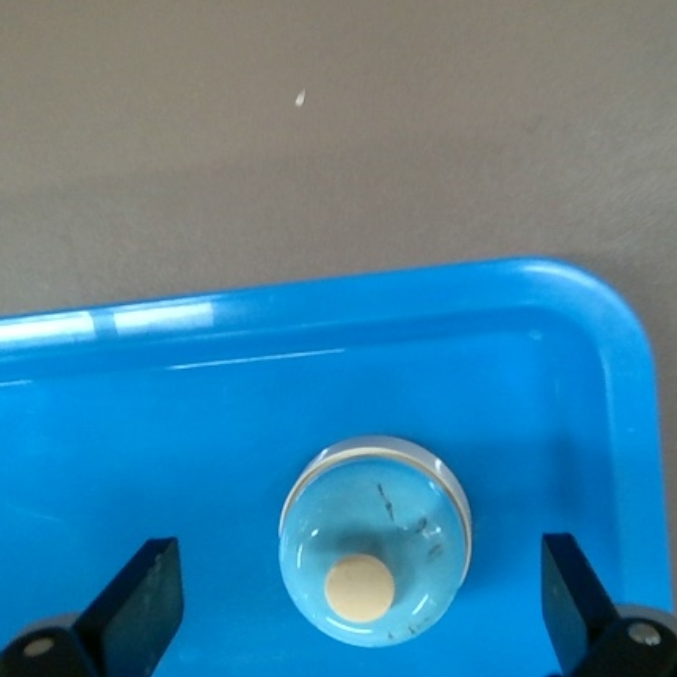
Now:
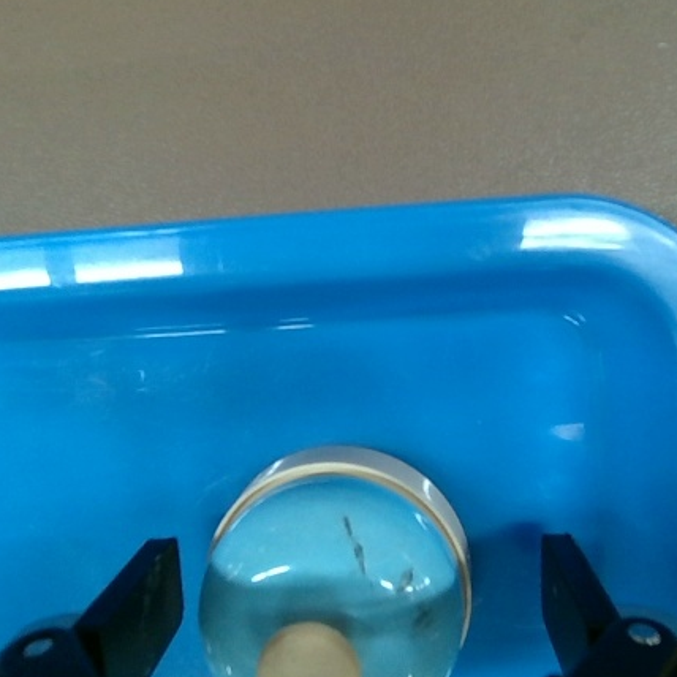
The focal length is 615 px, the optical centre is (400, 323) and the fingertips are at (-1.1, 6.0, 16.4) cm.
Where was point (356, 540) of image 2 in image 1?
[386, 499]
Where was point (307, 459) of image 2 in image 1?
[348, 446]
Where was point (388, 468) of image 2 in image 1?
[407, 450]
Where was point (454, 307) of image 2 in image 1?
[449, 331]
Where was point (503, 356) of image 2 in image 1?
[486, 364]
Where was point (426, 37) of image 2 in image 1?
[421, 133]
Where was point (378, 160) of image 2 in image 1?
[389, 225]
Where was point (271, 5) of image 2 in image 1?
[305, 116]
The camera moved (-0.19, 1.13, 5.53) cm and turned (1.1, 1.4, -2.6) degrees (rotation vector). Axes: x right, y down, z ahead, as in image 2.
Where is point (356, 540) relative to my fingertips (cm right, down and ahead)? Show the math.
In image 1: (386, 499)
Lens distortion: small
Without the rotation = (386, 499) rotated by (-1.1, -1.4, 2.6) degrees = (363, 511)
Disparity in y = 511 - 540 = -29 px
Pixels from centre = 511 - 323 = 188 px
Depth = (focal length * move down - pixels from centre * move ahead) / disparity = (615 * 1.13 - 188 * 5.53) / (-29) = (694.95 - 1039.64) / (-29) = -344.69 / (-29) = 11.9 cm
Right of the camera = (x - centre x) * depth / focal length = (356 - 400) * 11.9 / 615 = -0.9 cm
Down from the camera = (y - centre y) * depth / focal length = (540 - 323) * 11.9 / 615 = 4.2 cm
From the fingertips = (right, down, depth) - fingertips = (-0.9, 4.2, 11.9) - (-1.1, 6.0, 16.4) = (0.2, -1.8, -4.5) cm
Would the fingertips close on that exact spot? no
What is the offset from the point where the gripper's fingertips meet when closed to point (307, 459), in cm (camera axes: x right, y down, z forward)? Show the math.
In image 1: (348, 446)
Lens distortion: small
Without the rotation = (348, 446) rotated by (-1.1, -1.4, 2.6) degrees = (327, 456)
Disparity in x = 327 - 307 = 20 px
Pixels from centre = 327 - 400 = -73 px
Depth = (focal length * move right - pixels from centre * move ahead) / disparity = (615 * (-0.19) - (-73) * 5.53) / 20 = (-116.85 - (-403.69)) / 20 = 286.84 / 20 = 14.3 cm
Right of the camera = (x - centre x) * depth / focal length = (307 - 400) * 14.3 / 615 = -2.2 cm
Down from the camera = (y - centre y) * depth / focal length = (459 - 323) * 14.3 / 615 = 3.2 cm
From the fingertips = (right, down, depth) - fingertips = (-2.2, 3.2, 14.3) - (-1.1, 6.0, 16.4) = (-1.1, -2.8, -2.1) cm
Would the fingertips close on that exact spot? no
